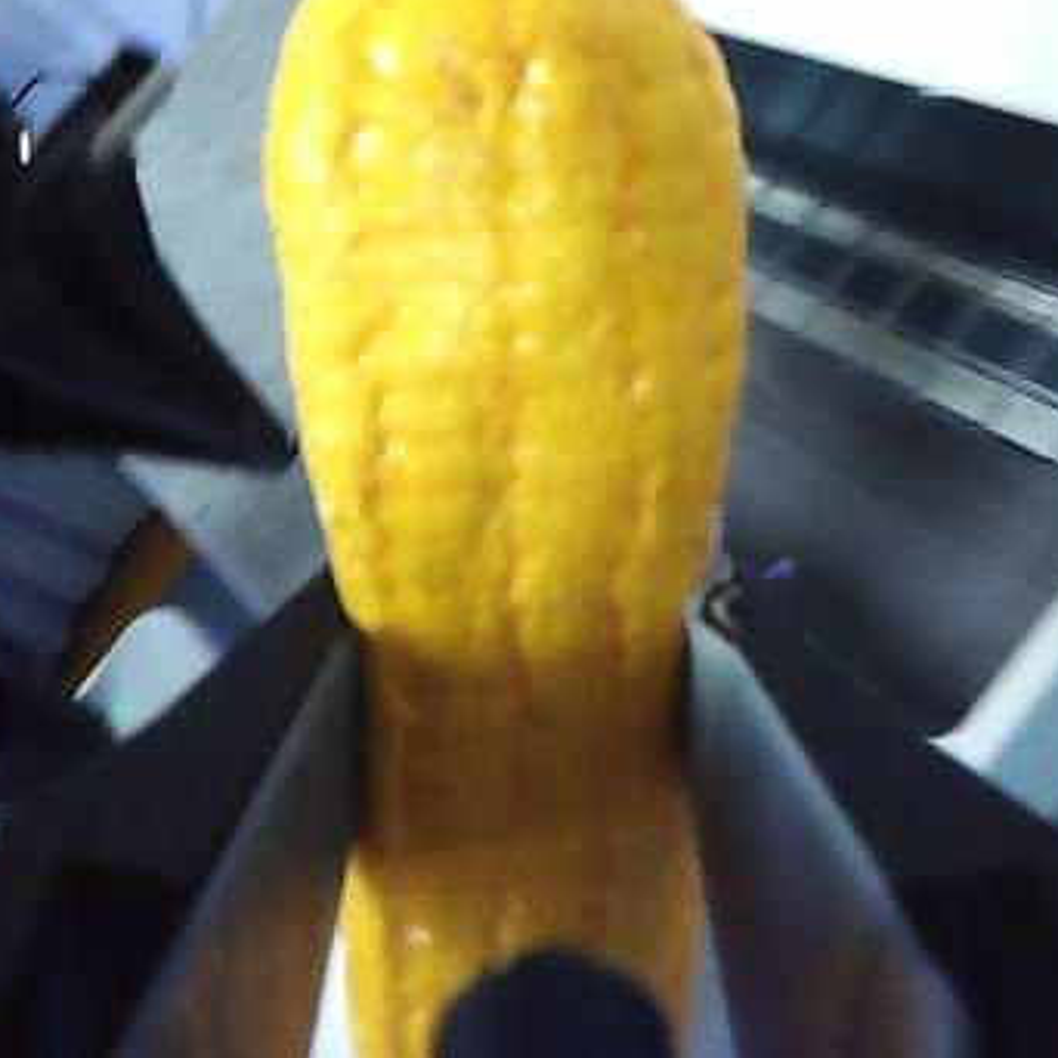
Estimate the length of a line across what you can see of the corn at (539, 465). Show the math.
True span ≈ 3.3 cm
Endpoints: (314, 489), (727, 446)
Apparent span = √((727 - 314)² + (489 - 446)²) = 415 px
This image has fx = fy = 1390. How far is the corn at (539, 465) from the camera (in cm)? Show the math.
Distance = focal length × true span / apparent span = 1390 × 3.3 / 415 = 11.1 cm
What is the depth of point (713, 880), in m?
0.12
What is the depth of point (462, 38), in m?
0.10
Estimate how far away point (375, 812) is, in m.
0.12
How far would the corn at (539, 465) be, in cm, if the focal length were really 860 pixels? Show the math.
Distance = focal length × true span / apparent span = 860 × 3.3 / 415 = 6.8 cm
